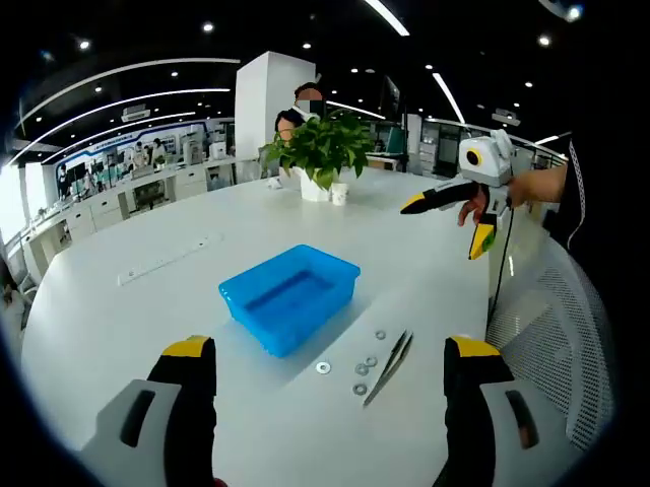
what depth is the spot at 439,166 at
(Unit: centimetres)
Around 521.2 centimetres.
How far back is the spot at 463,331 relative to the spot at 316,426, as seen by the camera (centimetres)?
By about 10.1 centimetres.
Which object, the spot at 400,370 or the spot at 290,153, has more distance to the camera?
The farther one is the spot at 290,153.
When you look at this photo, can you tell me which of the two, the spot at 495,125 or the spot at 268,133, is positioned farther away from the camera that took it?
It would be the spot at 495,125.
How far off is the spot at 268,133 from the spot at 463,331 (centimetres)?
Around 352.0 centimetres, point to point.
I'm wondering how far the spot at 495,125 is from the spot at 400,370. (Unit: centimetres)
It comes to 642.6 centimetres.
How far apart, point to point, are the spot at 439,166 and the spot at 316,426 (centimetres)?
approx 640.3 centimetres
